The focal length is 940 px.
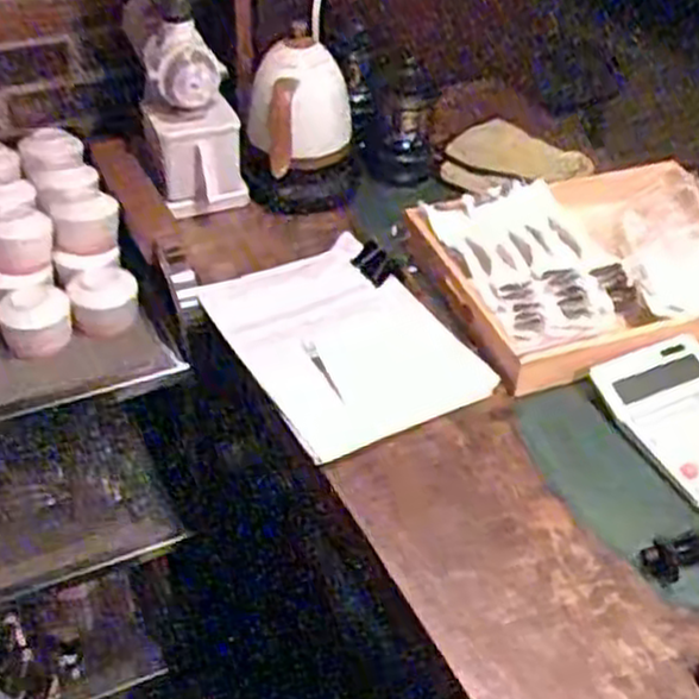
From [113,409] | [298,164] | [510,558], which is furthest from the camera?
[298,164]

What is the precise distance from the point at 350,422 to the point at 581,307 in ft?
0.941

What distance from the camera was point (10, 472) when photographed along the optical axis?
113.9 centimetres

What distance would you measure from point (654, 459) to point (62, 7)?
868 mm

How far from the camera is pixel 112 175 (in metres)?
1.294

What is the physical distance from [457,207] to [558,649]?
1.879 ft

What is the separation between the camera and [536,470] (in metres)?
0.898

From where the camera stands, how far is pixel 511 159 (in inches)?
55.50

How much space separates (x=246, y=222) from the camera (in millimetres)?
1236

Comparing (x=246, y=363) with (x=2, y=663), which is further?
(x=2, y=663)

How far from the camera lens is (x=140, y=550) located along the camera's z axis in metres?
1.212

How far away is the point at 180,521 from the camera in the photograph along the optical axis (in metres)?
1.204

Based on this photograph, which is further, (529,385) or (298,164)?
(298,164)

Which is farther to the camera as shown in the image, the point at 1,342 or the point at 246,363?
the point at 1,342

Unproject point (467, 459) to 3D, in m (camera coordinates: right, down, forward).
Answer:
(0.115, 0.107, 0.910)

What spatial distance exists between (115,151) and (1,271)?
0.766ft

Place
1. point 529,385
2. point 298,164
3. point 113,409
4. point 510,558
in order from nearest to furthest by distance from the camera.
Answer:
point 510,558 < point 529,385 < point 113,409 < point 298,164

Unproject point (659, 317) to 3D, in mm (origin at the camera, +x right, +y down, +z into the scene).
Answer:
(331, -34, 999)

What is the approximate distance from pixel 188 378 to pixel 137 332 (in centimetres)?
9.4

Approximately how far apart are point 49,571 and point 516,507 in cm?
64.5

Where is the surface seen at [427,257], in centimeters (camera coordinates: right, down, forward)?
(9.3, -11.0, 112.2)

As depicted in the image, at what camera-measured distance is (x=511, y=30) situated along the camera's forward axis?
3.800 ft

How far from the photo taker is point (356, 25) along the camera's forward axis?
1.098m
